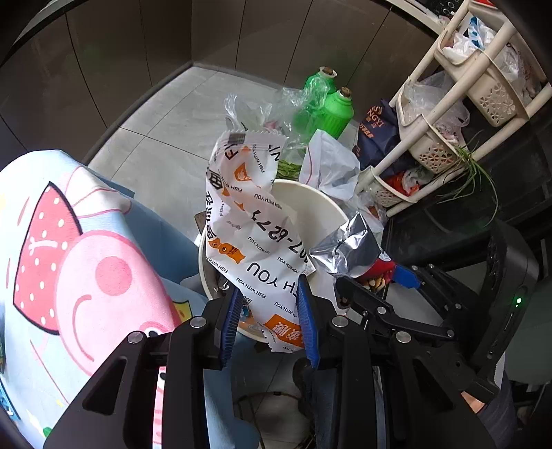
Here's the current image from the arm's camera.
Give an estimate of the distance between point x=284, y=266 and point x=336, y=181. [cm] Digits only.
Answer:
63.6
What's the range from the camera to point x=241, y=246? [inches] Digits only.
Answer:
4.0
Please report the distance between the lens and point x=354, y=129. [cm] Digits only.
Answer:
103.2
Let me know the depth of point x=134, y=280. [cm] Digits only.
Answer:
11.2
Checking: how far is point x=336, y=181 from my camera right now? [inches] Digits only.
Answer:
26.6
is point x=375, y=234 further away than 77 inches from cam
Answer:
No
